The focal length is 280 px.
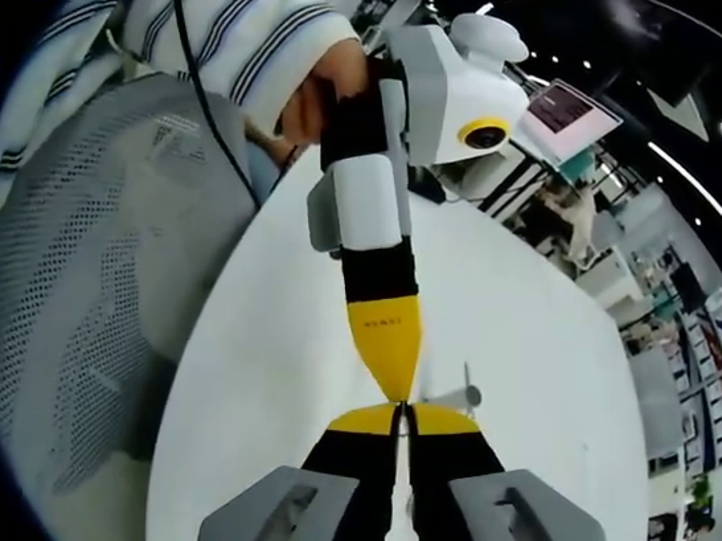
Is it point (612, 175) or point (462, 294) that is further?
point (612, 175)

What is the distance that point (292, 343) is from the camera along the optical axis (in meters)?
0.23

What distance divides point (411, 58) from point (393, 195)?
0.07 m

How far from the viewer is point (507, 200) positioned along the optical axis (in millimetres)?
1797

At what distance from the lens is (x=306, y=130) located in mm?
138

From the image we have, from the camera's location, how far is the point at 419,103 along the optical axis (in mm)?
102

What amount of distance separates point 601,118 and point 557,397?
67.5cm

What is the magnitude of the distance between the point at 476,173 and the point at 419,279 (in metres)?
2.05

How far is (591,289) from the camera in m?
2.49

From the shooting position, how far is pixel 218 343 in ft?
0.65

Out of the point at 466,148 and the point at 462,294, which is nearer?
the point at 466,148

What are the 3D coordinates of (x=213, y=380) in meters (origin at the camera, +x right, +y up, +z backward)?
(-0.113, -0.080, -0.178)

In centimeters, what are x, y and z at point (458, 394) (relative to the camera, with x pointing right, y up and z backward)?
(7.7, -10.1, -20.1)

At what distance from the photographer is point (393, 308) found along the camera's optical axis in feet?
0.32

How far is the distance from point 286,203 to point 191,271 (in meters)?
0.14

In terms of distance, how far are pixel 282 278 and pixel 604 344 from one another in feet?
2.86

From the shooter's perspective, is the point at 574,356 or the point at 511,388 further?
the point at 574,356

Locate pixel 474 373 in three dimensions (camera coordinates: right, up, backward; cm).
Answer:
(13.0, -12.1, -29.3)

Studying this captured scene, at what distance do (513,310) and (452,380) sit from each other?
0.21 m

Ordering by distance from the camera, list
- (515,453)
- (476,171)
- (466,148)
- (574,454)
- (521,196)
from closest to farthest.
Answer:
(466,148)
(515,453)
(574,454)
(521,196)
(476,171)

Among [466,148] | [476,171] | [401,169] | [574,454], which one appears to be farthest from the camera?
[476,171]

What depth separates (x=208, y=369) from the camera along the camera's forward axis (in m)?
0.18

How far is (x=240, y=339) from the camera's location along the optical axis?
0.679ft
